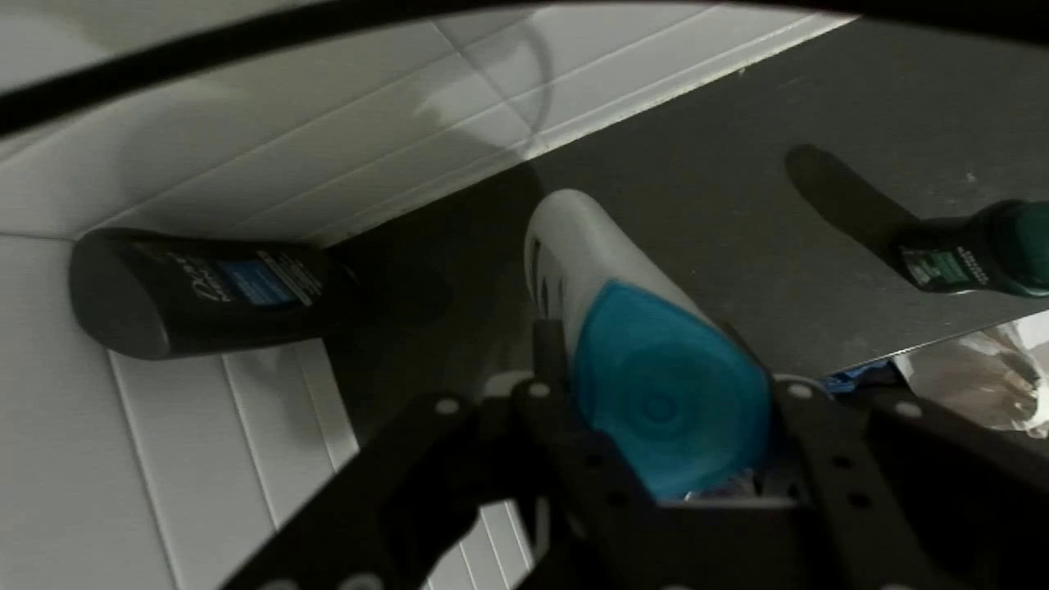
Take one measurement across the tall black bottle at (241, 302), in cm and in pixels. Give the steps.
Real size ≈ 19.0 cm
Opposite edges: (68, 287), (358, 313)
Apparent size = sqrt((358 - 68)^2 + (313 - 287)^2) = 291 px
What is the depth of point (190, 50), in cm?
20.2
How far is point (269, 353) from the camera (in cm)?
42.9
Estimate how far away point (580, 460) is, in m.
0.095
